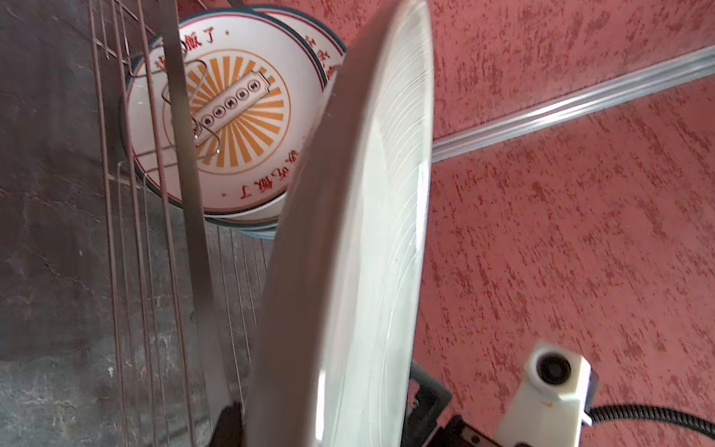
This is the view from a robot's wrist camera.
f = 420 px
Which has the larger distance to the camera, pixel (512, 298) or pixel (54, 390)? pixel (512, 298)
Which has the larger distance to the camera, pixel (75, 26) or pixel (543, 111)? pixel (543, 111)
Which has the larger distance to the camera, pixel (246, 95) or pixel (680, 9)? pixel (680, 9)
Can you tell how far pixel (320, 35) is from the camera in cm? 37.2
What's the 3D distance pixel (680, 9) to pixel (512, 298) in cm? 51.0
